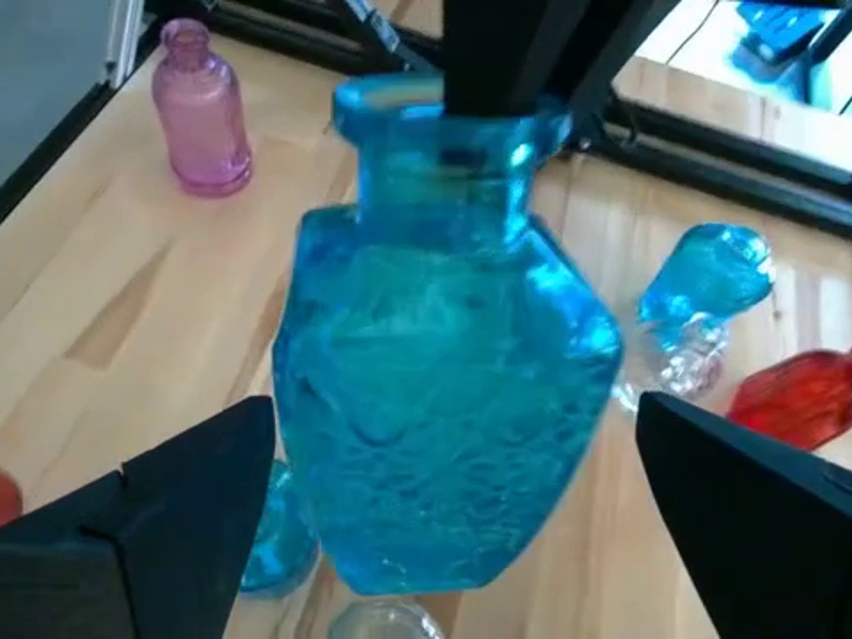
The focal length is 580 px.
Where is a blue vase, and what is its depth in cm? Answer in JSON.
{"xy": [449, 343], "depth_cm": 9.2}
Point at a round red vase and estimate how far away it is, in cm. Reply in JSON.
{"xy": [801, 402], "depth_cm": 38.3}
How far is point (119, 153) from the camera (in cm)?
48.1
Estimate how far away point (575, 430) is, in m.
0.102
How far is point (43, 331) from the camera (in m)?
0.397
